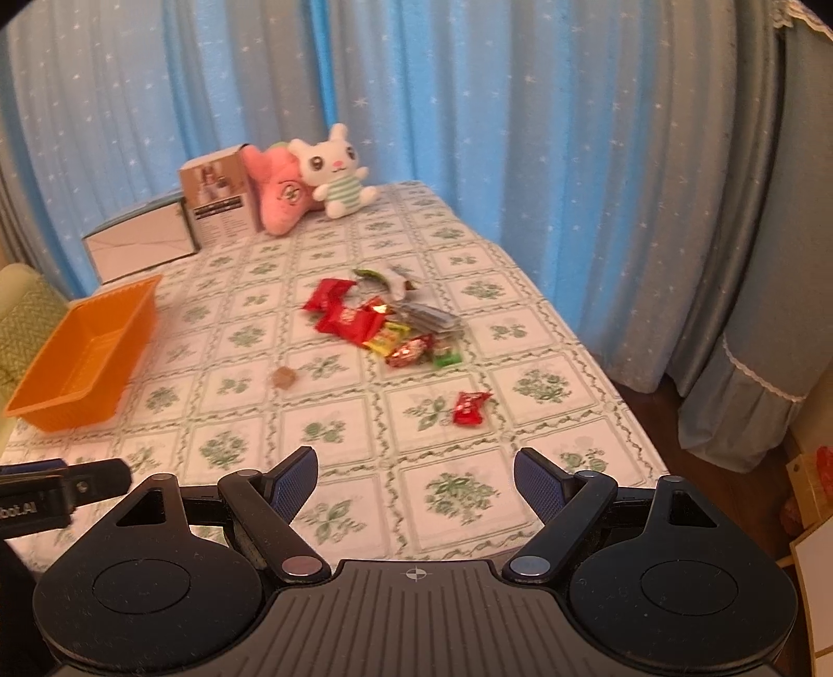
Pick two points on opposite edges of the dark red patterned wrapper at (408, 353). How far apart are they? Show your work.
Physical size ≈ 5.1 cm
Opposite edges: (390, 366), (432, 337)
Apparent size = √((432 - 390)² + (366 - 337)²) = 51 px
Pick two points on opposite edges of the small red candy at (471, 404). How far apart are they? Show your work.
Physical size ≈ 3.0 cm
Opposite edges: (464, 425), (476, 392)
Apparent size = √((476 - 464)² + (425 - 392)²) = 35 px
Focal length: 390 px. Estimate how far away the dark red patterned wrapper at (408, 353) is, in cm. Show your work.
Depth = focal length × physical size / apparent size = 390 × 5.1 / 51 = 39.0 cm
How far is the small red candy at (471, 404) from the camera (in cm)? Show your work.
Depth = focal length × physical size / apparent size = 390 × 3.0 / 35 = 33.4 cm
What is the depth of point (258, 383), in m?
0.397
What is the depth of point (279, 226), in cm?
67.8
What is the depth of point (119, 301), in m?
0.497
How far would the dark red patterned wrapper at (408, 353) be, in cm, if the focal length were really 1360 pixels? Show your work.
Depth = focal length × physical size / apparent size = 1360 × 5.1 / 51 = 136.0 cm
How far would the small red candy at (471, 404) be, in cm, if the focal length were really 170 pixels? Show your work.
Depth = focal length × physical size / apparent size = 170 × 3.0 / 35 = 14.6 cm
